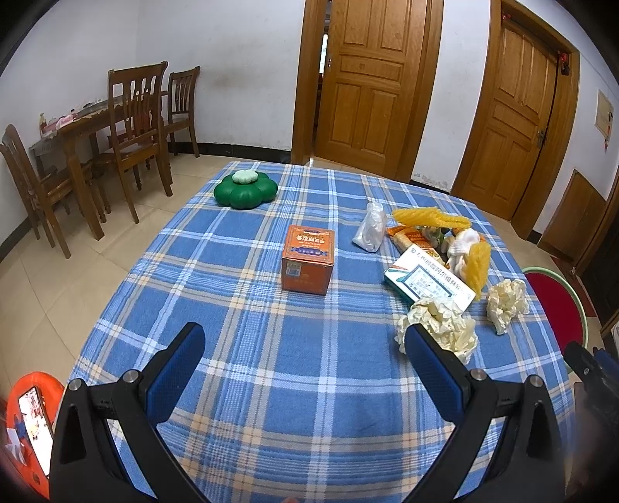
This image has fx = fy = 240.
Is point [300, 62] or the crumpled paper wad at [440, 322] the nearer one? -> The crumpled paper wad at [440, 322] is closest.
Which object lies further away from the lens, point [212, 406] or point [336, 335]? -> Point [336, 335] is further away.
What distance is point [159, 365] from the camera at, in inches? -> It's about 2.6 in away.
